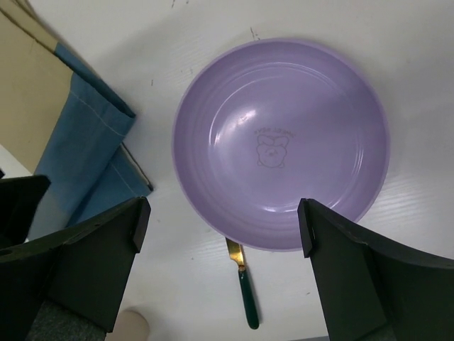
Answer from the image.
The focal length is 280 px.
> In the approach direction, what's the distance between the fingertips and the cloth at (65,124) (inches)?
Around 6.6 inches
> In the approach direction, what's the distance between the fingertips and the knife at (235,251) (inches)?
Around 2.0 inches
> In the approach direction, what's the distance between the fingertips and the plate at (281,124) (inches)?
Around 4.9 inches
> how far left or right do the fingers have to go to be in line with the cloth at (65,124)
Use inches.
Left 7.6 inches
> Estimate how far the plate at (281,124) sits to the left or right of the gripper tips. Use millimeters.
Right 51 millimeters
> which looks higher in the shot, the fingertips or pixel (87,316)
The fingertips
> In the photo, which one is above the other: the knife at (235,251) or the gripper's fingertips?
The gripper's fingertips
